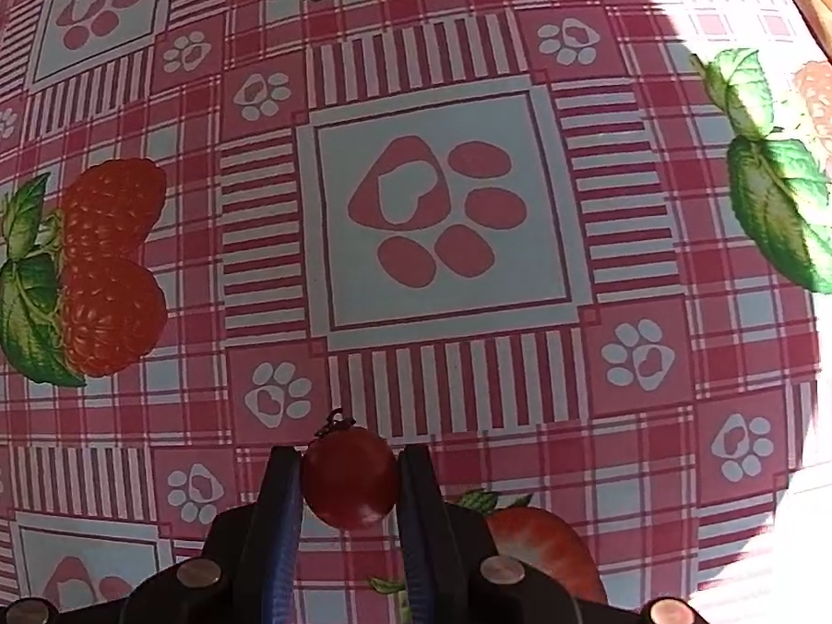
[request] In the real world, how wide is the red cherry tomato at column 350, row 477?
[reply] It measures about 0.9 inches.
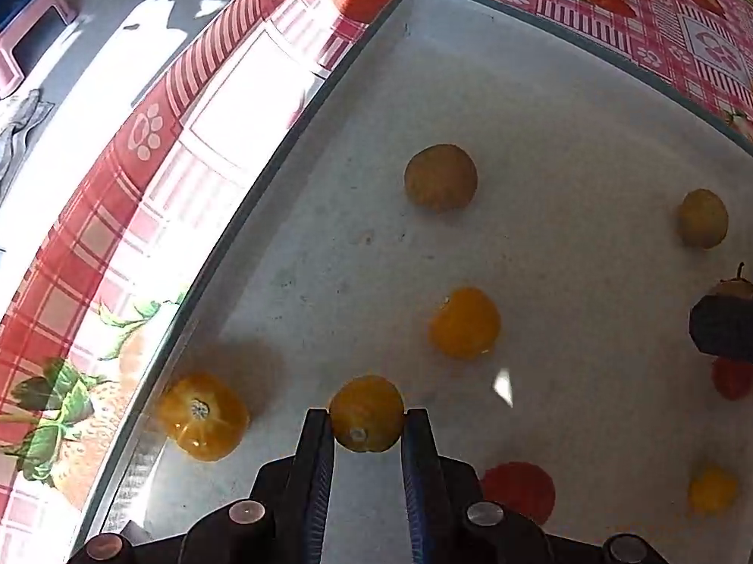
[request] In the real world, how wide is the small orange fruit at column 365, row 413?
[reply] It measures about 0.7 inches.
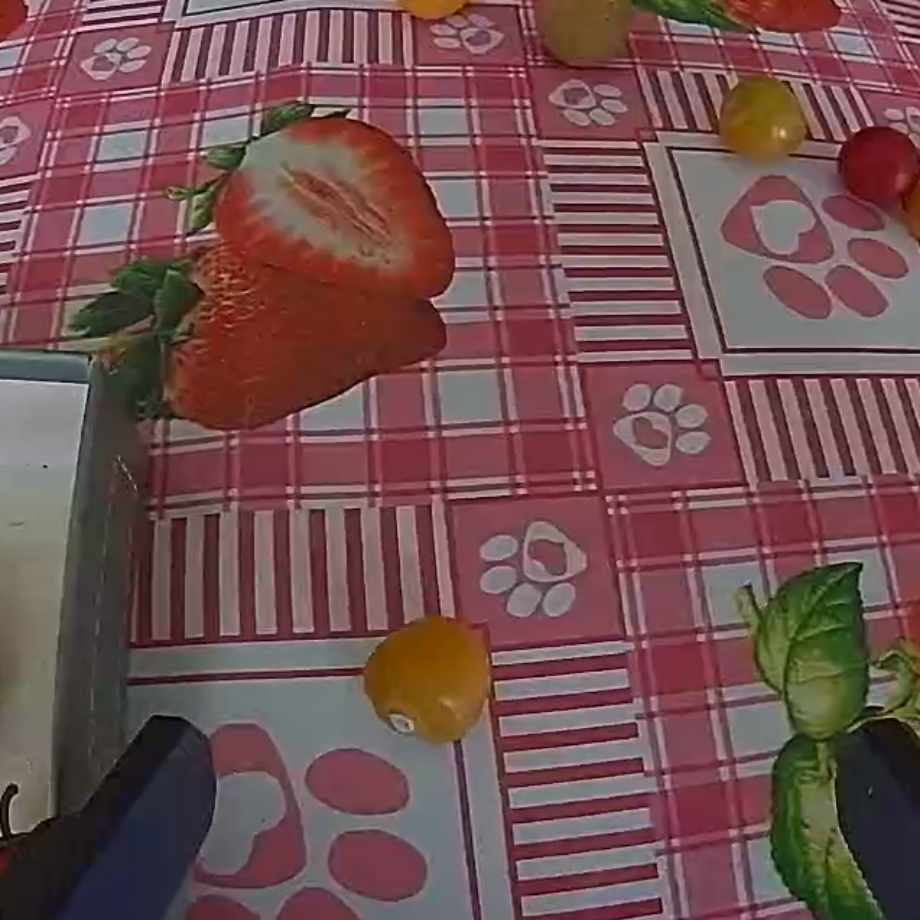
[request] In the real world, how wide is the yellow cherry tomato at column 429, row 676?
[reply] It measures about 0.8 inches.
